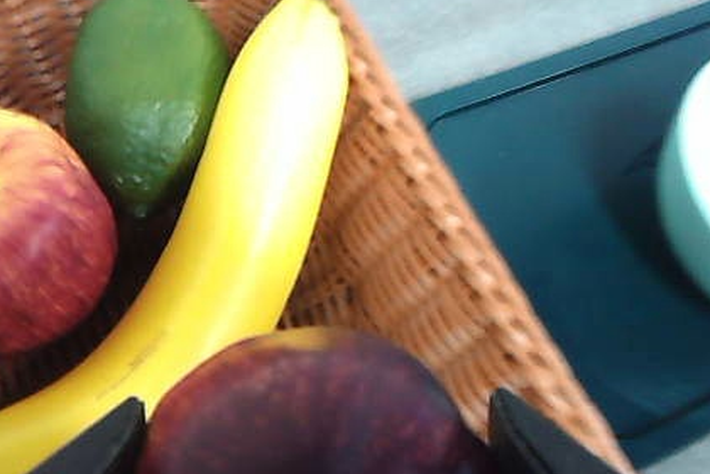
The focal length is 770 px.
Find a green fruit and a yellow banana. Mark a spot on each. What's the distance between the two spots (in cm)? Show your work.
Green fruit: at (149, 65), depth ≈ 25.2 cm
Yellow banana: at (220, 281), depth ≈ 23.0 cm
Difference across the image ≈ 7.4 cm
Depth difference = 25.2 − 23.0 = 2.2 cm
Distance = √(difference across the image² + depth difference²) = √(7.4² + 2.2²) = 7.7 cm
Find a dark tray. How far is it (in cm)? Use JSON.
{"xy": [551, 141], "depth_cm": 32.7}
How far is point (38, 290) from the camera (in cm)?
21.2
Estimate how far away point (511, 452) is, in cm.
10.6
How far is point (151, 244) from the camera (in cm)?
26.7
